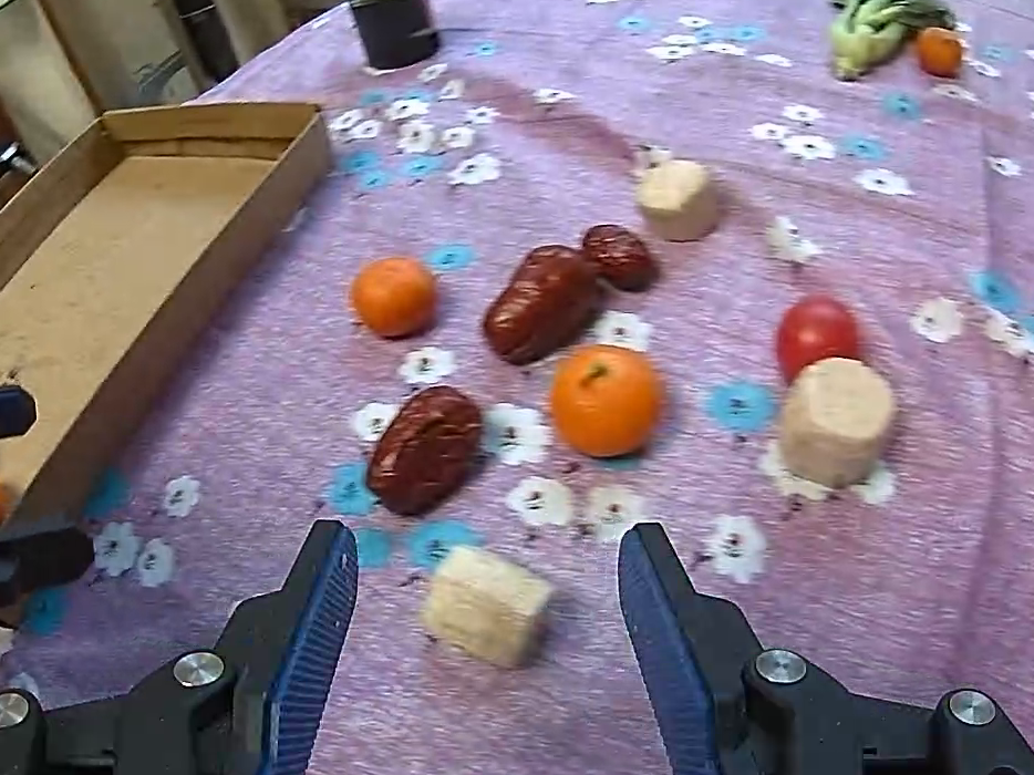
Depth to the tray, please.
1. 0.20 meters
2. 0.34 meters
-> 2. 0.34 meters
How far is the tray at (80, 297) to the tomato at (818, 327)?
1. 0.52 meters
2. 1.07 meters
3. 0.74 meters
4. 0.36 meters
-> 4. 0.36 meters
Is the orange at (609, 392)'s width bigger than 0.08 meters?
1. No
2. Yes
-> 1. No
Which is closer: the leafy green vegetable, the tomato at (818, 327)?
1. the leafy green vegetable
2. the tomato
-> 2. the tomato
